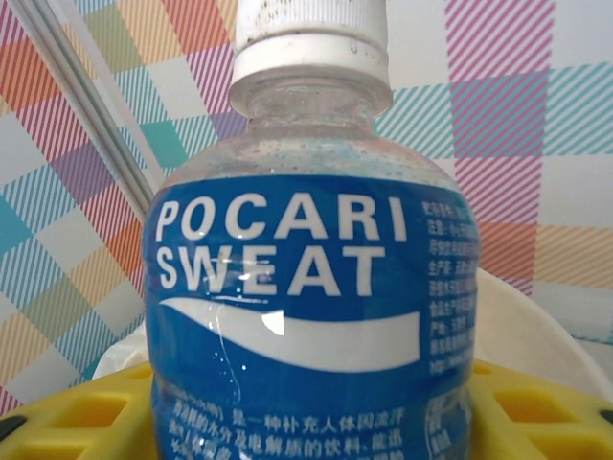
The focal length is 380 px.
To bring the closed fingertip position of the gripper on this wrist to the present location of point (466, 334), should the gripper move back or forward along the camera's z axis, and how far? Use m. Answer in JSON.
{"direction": "back", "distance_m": 0.028}

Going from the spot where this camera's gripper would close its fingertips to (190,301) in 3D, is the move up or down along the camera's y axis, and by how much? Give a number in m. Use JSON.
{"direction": "up", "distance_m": 0.024}

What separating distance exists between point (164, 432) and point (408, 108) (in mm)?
429

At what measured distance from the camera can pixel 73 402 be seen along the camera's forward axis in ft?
0.223

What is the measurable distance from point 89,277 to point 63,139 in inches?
9.97

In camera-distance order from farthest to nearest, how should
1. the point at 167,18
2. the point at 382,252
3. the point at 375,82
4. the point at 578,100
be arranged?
the point at 167,18 > the point at 578,100 > the point at 375,82 > the point at 382,252

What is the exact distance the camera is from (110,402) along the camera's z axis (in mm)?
70

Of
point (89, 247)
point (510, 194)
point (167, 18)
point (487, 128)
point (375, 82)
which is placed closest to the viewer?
point (375, 82)

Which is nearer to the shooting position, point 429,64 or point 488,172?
point 429,64

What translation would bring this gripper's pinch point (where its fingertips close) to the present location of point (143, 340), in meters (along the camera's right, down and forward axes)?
(-0.107, 0.037, 0.156)

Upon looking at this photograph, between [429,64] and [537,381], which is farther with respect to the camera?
[429,64]

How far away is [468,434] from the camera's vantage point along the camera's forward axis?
0.065 m

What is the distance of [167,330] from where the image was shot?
6.0cm

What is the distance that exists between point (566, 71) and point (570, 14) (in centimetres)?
4.6

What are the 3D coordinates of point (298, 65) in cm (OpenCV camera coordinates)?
(-0.1, -3.2, 7.3)

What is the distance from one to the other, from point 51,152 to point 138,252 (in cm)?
25.1

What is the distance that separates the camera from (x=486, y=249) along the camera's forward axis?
48.7 cm

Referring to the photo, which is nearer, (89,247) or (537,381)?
(537,381)

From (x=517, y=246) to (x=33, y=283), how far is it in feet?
2.416

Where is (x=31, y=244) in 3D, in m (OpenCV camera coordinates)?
(-0.447, 0.022, 0.615)

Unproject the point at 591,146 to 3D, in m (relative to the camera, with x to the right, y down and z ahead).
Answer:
(0.282, -0.083, 0.364)

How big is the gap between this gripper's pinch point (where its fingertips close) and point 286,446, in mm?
43

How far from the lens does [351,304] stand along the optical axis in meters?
0.053

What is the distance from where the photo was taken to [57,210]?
25.51 inches

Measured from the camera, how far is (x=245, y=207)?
0.056m

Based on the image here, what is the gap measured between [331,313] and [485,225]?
0.471 meters

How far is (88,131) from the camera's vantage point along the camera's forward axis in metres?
0.680
